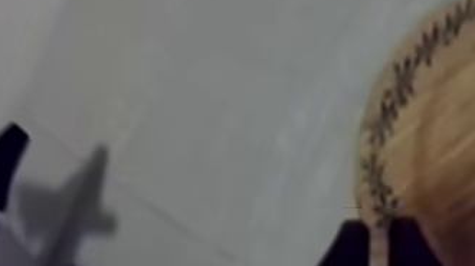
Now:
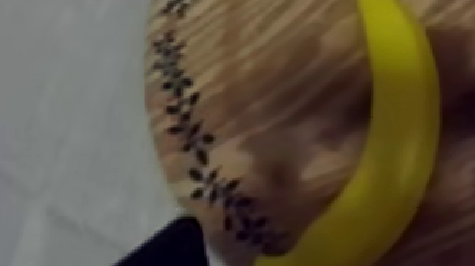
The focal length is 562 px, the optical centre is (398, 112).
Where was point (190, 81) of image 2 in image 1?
[390, 190]
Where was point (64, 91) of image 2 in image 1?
[284, 195]
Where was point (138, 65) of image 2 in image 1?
[349, 180]
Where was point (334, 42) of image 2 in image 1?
out of view
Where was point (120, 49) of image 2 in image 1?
[332, 167]
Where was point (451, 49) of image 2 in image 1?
out of view
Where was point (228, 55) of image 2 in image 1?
[418, 173]
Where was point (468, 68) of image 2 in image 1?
out of view
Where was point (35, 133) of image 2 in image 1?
[257, 225]
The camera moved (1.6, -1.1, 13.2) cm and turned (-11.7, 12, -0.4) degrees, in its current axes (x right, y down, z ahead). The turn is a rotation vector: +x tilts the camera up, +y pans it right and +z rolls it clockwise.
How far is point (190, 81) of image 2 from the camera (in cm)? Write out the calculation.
Match in image 1: (390, 190)
Lens distortion: too large to triangulate
Depth by eye ≈ 27.9 cm
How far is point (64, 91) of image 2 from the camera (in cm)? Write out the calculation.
Match in image 1: (284, 195)
Lens distortion: too large to triangulate
Depth by eye ≈ 29.6 cm
